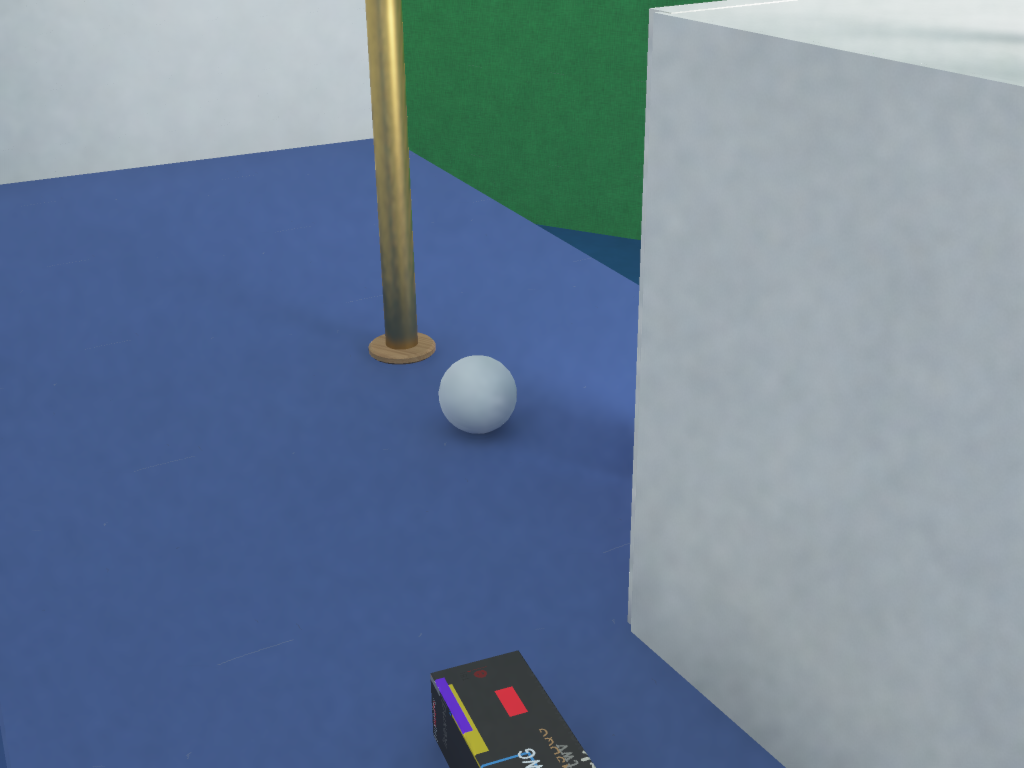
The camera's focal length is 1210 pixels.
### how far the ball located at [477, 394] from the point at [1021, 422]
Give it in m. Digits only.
0.483

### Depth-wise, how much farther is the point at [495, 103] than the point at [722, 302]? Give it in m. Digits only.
3.553

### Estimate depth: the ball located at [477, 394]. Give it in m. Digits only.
0.852

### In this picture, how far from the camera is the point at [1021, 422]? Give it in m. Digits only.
0.411

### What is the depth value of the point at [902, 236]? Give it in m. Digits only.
0.437

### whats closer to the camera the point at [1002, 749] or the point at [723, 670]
point at [1002, 749]

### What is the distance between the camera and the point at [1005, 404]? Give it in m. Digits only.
0.415

